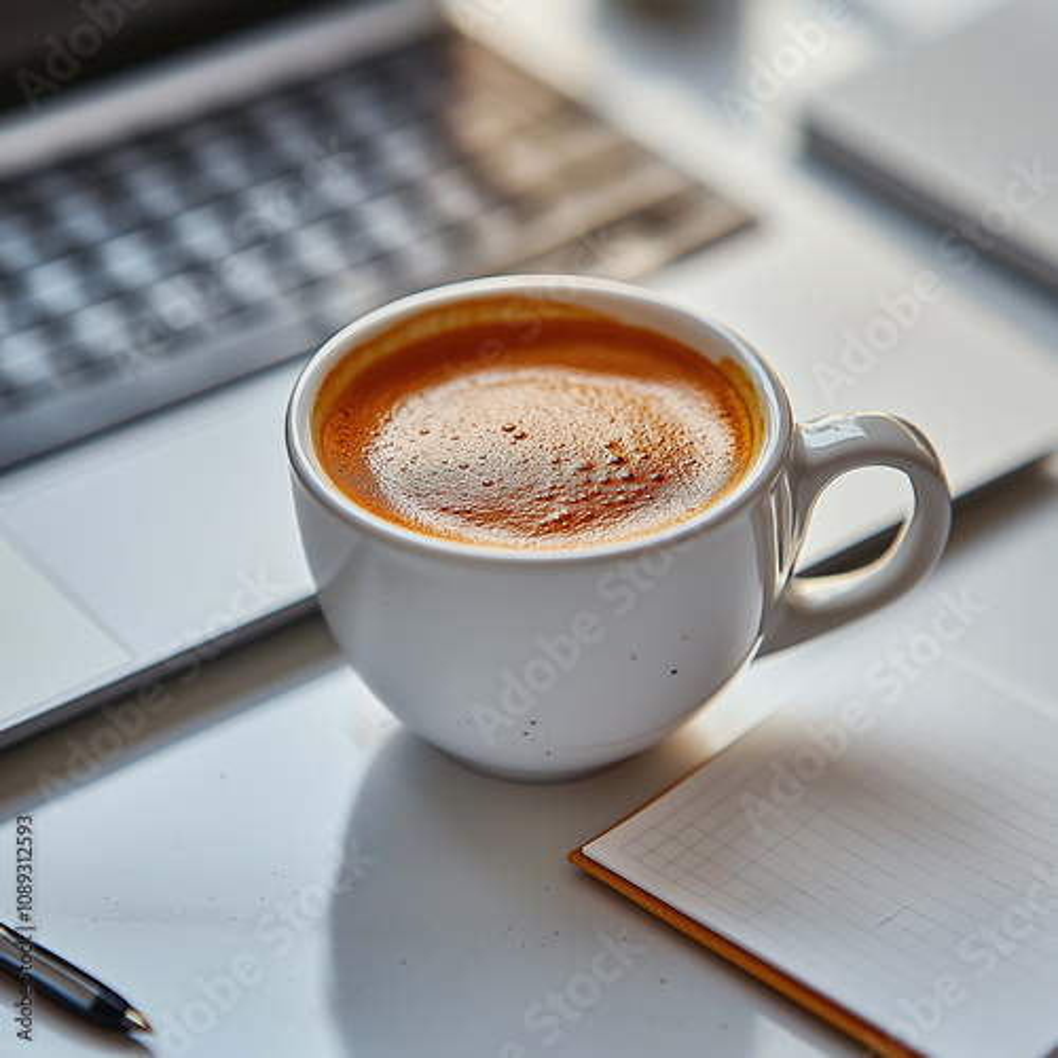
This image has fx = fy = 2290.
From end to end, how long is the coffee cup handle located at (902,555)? It measures roughly 43 mm.
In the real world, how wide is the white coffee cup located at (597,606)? 83 mm, roughly.
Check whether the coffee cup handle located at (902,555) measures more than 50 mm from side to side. No.
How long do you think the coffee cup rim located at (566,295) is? Roughly 90 mm.
